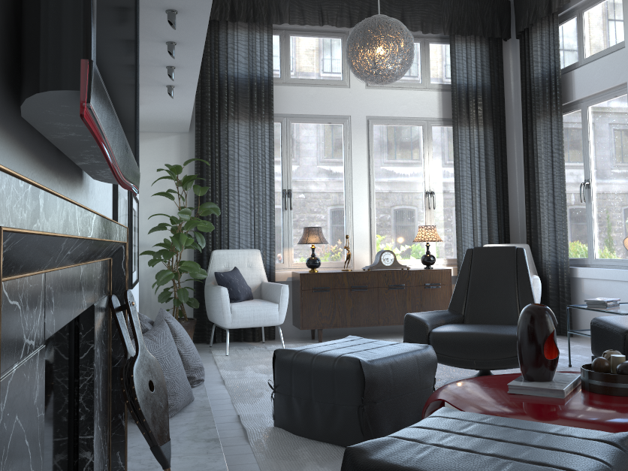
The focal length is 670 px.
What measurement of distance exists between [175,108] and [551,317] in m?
3.38

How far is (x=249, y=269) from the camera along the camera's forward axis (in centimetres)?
585

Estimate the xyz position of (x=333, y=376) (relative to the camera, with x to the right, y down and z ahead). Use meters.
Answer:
(0.08, 0.60, 2.88)

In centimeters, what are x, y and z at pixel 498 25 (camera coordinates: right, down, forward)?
(185, -211, 655)

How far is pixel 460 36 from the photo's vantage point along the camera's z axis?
6481mm

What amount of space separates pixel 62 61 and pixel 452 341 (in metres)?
3.23

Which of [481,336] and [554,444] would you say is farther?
[481,336]

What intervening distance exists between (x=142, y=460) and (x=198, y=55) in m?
2.16

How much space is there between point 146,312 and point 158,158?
1378 millimetres

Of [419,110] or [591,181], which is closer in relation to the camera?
[591,181]

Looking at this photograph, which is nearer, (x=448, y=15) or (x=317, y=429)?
(x=317, y=429)

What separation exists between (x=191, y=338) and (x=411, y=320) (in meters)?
2.30

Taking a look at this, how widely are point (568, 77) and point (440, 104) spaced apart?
4.04 feet

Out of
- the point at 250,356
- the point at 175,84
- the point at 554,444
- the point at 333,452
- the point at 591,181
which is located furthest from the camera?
the point at 591,181

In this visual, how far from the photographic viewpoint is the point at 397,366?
9.63ft

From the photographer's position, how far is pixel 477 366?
11.9 feet

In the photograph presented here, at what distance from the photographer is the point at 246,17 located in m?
6.00

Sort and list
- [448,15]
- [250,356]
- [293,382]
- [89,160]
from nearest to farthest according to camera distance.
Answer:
[89,160]
[293,382]
[250,356]
[448,15]

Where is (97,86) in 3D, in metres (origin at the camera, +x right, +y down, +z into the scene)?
(-0.25, -0.17, 0.77)

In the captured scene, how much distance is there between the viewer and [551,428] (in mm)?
1737

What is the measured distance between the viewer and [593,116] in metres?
5.67

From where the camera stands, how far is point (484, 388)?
8.34ft

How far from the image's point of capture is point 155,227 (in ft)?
17.9
